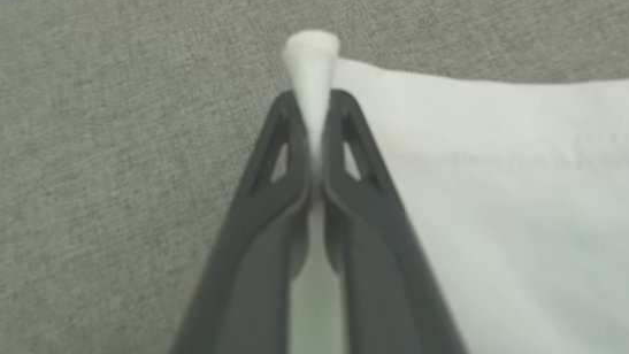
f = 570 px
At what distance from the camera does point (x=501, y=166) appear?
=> About 13.8 centimetres
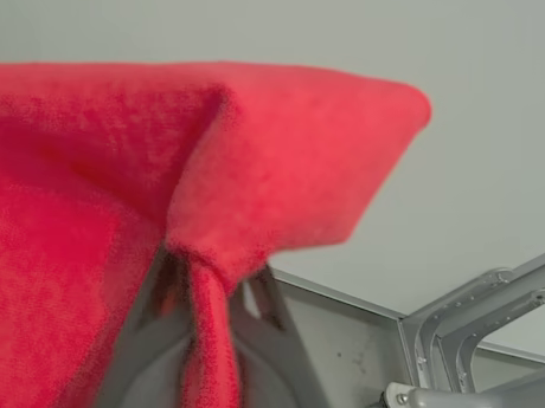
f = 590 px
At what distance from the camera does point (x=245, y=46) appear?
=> About 52.4 centimetres
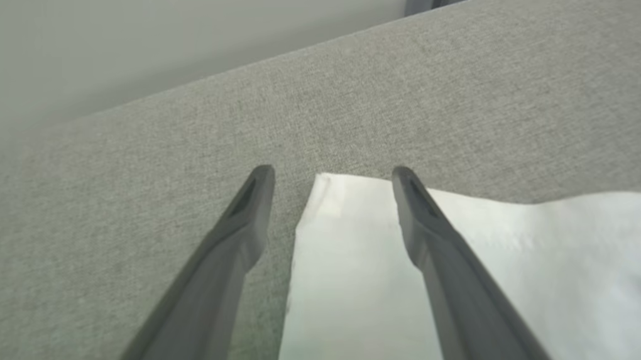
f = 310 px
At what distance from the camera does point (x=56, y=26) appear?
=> About 38.5 centimetres
